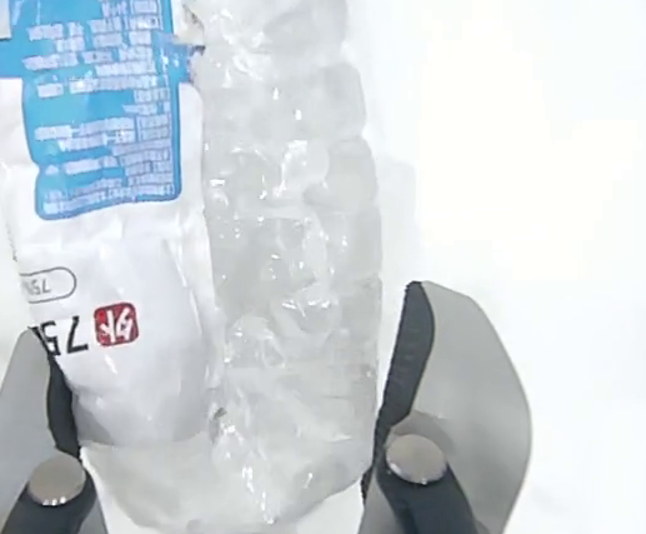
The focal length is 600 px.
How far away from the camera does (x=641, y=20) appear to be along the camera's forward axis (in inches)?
6.14

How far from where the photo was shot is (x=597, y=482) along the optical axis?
20.0 cm

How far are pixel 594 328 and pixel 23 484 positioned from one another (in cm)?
15.8

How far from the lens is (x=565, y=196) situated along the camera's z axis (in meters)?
0.17

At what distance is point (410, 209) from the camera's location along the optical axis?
0.17 m

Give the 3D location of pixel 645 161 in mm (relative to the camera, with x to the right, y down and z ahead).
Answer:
(83, -26, 167)

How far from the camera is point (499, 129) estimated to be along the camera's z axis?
0.16 metres

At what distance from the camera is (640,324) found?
183mm

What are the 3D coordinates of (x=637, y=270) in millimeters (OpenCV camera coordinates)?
(87, 3, 178)

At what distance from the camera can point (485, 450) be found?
0.09 metres

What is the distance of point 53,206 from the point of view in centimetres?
10.0

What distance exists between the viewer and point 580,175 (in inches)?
6.62

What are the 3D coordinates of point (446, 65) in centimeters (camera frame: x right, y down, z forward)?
(3.0, -4.9, 15.8)

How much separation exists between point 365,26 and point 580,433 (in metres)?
0.14
